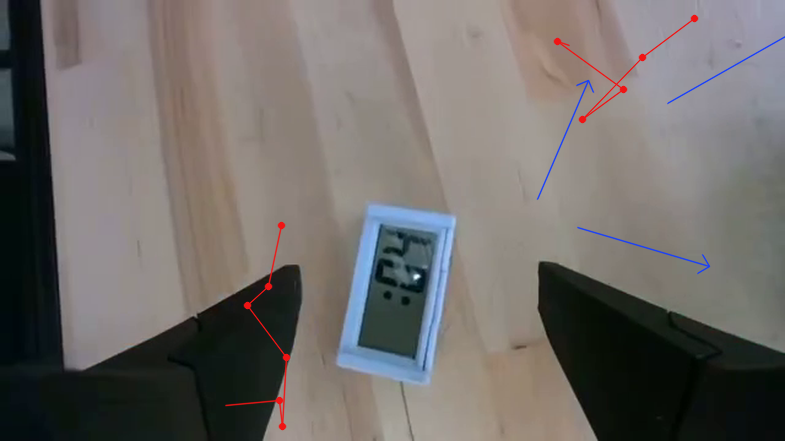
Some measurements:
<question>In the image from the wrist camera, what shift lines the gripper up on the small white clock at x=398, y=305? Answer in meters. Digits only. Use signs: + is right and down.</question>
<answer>-0.008, 0.026</answer>
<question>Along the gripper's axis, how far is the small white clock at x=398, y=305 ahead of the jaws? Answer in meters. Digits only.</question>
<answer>0.030</answer>
